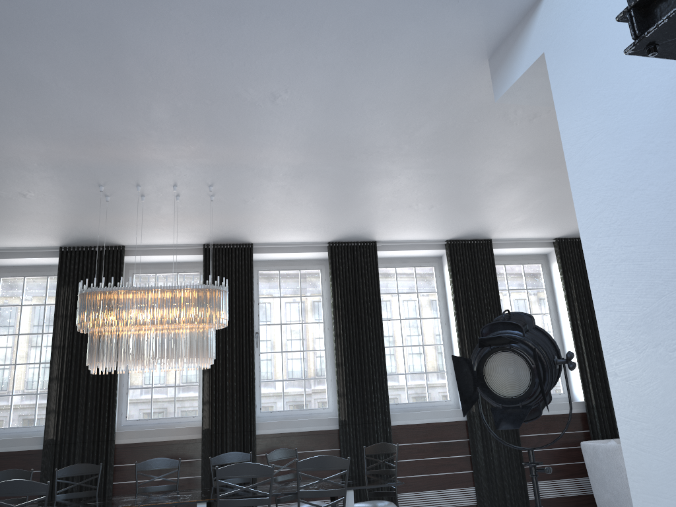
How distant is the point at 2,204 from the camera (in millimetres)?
5505

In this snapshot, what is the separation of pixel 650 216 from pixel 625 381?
71cm

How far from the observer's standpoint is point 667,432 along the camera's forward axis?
228 centimetres

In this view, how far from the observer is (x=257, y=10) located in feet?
10.2

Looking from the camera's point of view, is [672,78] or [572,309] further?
[572,309]

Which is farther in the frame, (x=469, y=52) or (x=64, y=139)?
(x=64, y=139)

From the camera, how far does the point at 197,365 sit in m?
4.91

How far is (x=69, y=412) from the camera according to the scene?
630cm

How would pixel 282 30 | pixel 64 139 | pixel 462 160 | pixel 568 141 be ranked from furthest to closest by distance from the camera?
pixel 462 160, pixel 64 139, pixel 282 30, pixel 568 141

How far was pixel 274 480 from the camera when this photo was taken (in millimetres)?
5521

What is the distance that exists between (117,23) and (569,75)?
2376 millimetres

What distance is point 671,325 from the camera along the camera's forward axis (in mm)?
2274

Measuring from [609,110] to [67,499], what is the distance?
5039 millimetres

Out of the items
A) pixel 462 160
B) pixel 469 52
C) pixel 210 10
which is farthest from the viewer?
pixel 462 160

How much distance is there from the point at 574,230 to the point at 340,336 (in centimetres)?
330

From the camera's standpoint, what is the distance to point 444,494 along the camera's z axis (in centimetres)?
668

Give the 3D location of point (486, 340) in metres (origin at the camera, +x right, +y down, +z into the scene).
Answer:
(0.50, 0.37, 1.98)

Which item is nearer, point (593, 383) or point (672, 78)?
point (672, 78)

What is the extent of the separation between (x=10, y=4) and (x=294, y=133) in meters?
2.06

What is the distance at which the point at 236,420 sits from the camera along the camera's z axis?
6552 mm

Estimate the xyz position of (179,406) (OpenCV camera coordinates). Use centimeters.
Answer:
(-187, 209, 690)

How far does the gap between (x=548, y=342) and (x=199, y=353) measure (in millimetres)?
3417

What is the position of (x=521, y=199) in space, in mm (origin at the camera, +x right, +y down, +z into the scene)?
(1961, -325, 6262)
